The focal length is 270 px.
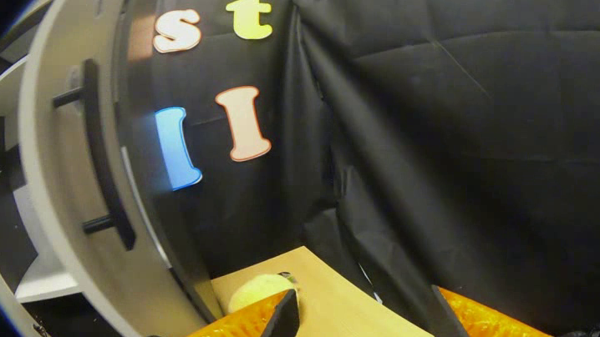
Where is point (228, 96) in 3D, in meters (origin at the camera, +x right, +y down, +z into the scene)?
(-0.278, -0.305, 0.952)

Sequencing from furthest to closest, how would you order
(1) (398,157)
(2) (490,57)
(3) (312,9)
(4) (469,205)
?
1. (3) (312,9)
2. (1) (398,157)
3. (4) (469,205)
4. (2) (490,57)

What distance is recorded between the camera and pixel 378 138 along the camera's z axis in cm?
86.1

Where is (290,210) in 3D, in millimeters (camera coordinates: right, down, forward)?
(-44, 203, 1130)

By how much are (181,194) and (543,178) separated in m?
1.042

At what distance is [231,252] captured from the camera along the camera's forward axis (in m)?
0.952

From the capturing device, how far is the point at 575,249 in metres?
0.347

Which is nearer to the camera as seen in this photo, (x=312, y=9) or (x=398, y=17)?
(x=398, y=17)

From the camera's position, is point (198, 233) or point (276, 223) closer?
point (198, 233)

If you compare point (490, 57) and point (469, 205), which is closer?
point (490, 57)

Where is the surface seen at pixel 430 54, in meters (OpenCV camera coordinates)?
(0.335, -0.364, 0.604)

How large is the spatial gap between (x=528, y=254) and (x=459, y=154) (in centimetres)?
37.5

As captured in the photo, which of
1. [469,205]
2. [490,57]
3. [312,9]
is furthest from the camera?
[312,9]

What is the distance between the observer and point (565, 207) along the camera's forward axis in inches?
14.54

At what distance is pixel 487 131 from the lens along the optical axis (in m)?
0.521

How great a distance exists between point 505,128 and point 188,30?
110.4 centimetres

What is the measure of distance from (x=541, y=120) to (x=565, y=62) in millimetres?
174

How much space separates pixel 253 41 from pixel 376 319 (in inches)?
45.88

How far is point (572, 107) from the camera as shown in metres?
0.318

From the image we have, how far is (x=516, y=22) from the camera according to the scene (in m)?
0.377

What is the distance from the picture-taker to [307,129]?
3.600ft

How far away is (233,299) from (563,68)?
933 millimetres

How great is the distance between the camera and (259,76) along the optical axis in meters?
1.030
